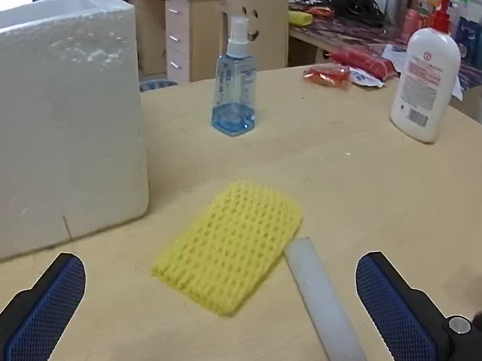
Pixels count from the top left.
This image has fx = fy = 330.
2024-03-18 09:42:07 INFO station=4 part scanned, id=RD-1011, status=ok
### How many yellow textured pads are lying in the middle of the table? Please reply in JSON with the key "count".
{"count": 1}

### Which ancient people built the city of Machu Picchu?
Machu Picchu was built by the Inca.

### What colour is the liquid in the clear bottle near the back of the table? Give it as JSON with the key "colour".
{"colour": "blue"}

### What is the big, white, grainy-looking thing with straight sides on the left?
It looks like a white polystyrene foam box.

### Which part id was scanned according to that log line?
The id is RD-1011.

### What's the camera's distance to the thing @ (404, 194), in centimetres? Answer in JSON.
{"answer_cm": 29.2}

